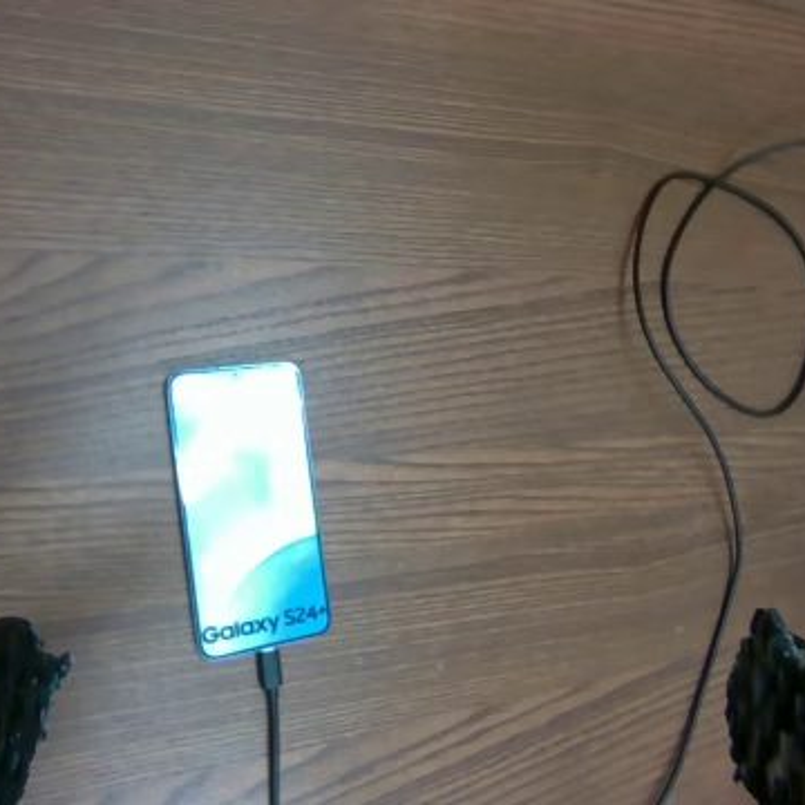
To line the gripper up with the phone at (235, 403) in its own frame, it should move 0.092 meters to the left and 0.107 meters down.
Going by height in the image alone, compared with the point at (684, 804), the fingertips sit higher.
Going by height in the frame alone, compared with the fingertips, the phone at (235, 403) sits higher.
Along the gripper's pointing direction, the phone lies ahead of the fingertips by 0.296 meters.
